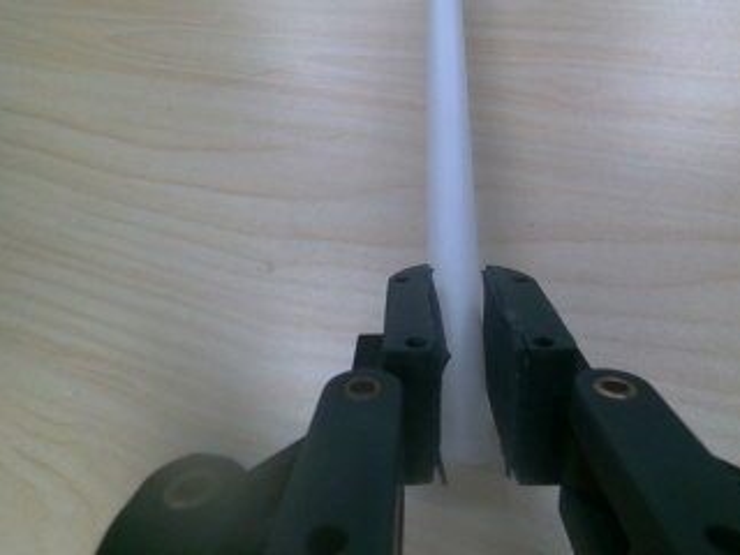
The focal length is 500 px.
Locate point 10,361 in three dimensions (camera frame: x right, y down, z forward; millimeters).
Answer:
(-107, 25, 159)

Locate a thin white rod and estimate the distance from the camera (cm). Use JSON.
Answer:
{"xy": [449, 174], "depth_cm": 12.8}

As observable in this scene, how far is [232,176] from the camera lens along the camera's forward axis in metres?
0.18

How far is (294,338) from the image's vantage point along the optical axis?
0.471 feet

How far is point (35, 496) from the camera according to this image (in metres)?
0.14

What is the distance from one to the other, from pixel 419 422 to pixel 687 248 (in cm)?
10.3

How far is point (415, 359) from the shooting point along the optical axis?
0.08 metres

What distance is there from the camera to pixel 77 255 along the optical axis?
175mm

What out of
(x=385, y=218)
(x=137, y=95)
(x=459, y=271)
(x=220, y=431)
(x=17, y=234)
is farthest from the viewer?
(x=137, y=95)

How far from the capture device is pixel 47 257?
0.18 m

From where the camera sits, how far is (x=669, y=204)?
141mm

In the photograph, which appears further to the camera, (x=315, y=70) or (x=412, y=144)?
(x=315, y=70)

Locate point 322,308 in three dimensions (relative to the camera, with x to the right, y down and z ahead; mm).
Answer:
(-13, 9, 147)

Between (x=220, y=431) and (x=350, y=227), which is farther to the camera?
(x=350, y=227)

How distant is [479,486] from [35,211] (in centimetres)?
17.7

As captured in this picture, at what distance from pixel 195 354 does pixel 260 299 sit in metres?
0.02

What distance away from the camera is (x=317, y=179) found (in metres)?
0.17
